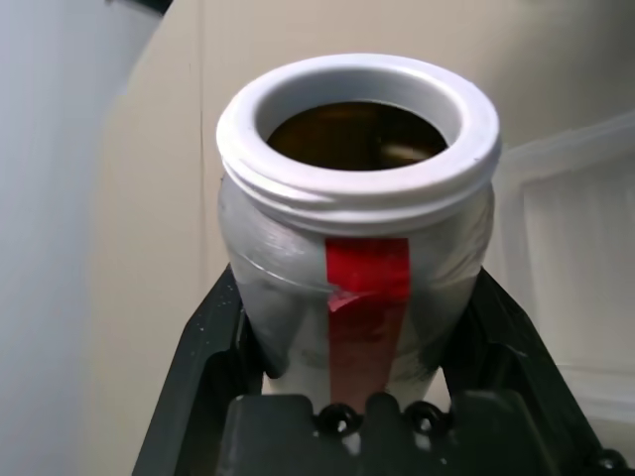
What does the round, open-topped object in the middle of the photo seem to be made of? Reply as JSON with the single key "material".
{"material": "plastic"}
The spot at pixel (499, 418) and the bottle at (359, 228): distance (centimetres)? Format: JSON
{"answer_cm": 3.7}
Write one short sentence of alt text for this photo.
A black gripper holds an open white container with a strip of red tape down its side.
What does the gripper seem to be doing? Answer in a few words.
Holding an open container
